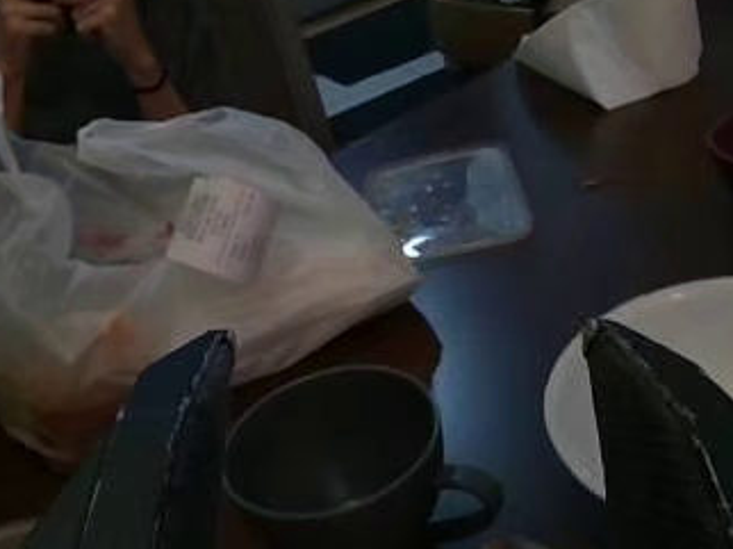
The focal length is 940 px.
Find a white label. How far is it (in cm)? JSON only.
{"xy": [228, 222], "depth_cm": 52.3}
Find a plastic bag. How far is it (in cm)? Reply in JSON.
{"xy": [67, 295], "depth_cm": 51.1}
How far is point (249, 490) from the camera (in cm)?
39.1
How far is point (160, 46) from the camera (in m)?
1.131
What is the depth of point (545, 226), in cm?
62.7
